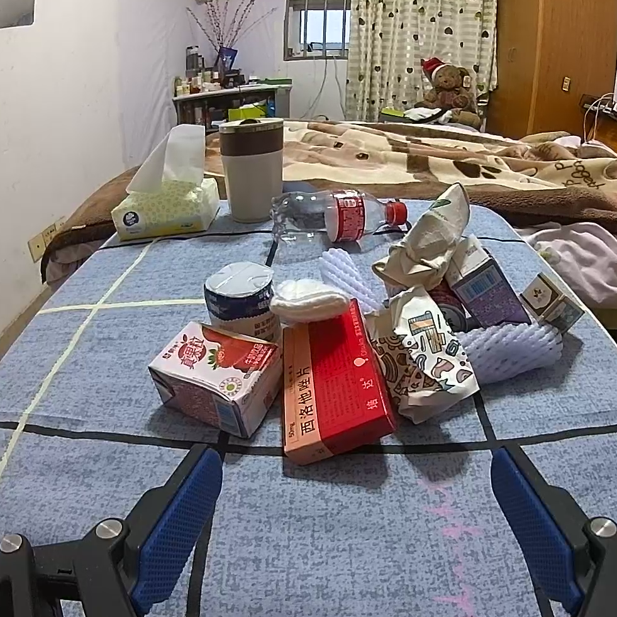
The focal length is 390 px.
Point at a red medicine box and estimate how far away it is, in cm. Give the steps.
Pixel: (336, 389)
Endpoints: (283, 399), (377, 367)
Size in the image = √((377 - 283)² + (399 - 367)²) = 99 px
True size ≈ 5.9 cm
Depth = focal length × true size / size in the image = 390 × 5.9 / 99 = 23.2 cm
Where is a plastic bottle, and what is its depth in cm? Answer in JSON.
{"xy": [339, 216], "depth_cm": 39.3}
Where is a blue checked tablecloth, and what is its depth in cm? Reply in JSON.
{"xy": [301, 562], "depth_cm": 15.8}
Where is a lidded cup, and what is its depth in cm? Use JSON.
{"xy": [251, 169], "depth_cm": 43.5}
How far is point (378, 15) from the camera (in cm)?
189.0
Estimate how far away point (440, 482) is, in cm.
19.6
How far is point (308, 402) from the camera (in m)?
0.21
